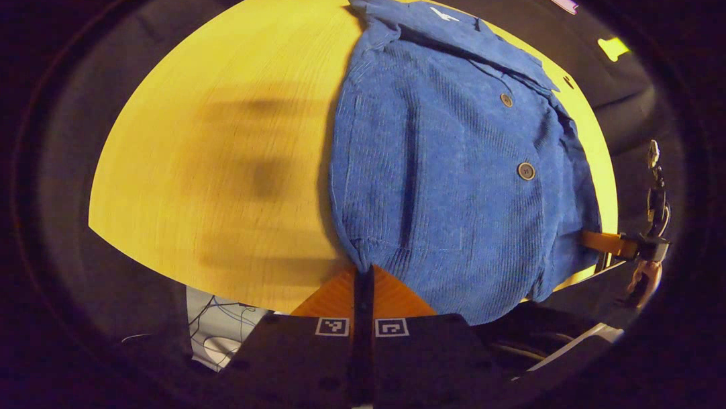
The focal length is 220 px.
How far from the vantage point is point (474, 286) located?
153 millimetres

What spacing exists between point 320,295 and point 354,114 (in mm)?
153

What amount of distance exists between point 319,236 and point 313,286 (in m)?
0.044

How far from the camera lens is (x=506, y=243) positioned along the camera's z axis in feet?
0.527

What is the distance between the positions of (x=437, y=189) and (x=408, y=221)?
3.8 cm

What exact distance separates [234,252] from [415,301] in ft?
0.439

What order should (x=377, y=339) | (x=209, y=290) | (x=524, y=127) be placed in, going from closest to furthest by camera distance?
(x=377, y=339)
(x=209, y=290)
(x=524, y=127)

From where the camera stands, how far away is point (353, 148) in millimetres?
160

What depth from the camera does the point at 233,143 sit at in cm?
15.0

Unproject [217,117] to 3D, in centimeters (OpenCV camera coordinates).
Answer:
(-13.6, -8.9, 15.0)

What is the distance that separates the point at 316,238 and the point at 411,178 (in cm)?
8.8

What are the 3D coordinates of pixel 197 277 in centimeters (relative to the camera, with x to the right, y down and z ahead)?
(-14.1, 7.3, 13.3)

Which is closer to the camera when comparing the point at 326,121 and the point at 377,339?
the point at 377,339

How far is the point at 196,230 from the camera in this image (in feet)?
0.451

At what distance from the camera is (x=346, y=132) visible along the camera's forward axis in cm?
16.0

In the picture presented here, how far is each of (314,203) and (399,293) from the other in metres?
0.091

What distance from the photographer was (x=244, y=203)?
5.76 inches

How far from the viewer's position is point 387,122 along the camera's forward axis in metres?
0.168

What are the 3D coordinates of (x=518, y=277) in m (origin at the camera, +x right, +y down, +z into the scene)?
(0.141, 0.078, 0.147)

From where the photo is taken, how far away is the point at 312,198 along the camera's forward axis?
0.154 metres

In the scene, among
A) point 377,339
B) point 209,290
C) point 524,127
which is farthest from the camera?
point 524,127

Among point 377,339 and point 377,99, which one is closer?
point 377,339
